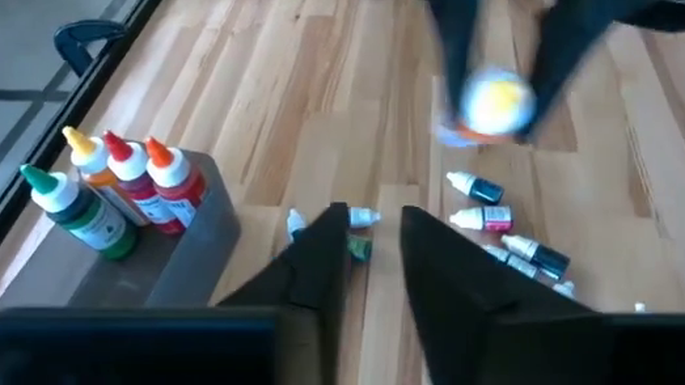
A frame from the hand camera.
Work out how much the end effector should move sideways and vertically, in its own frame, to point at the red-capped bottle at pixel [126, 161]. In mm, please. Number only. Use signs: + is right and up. [-173, -59]
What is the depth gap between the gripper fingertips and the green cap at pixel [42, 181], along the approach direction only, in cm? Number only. 17.9
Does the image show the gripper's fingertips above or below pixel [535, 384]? above
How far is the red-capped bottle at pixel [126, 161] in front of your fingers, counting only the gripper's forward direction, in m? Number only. 0.197
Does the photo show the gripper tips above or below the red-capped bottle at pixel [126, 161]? below
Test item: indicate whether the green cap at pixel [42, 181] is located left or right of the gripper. left
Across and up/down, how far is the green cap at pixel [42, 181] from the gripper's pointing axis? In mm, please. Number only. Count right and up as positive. [-227, -67]
